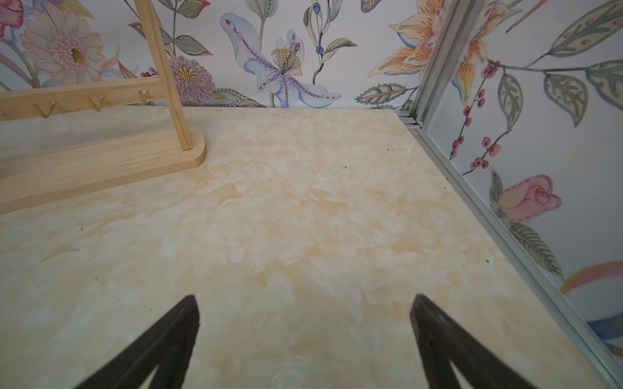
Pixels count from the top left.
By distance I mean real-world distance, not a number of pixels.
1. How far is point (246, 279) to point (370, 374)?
11.3 cm
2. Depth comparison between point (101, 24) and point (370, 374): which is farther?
point (101, 24)
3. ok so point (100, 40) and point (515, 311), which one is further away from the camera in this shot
point (100, 40)
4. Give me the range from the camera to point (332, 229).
23.2 cm
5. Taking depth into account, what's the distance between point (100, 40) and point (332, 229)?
47.1 cm
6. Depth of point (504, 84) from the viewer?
31.8 cm
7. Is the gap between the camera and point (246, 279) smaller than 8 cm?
no
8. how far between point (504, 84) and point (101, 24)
62.7 cm
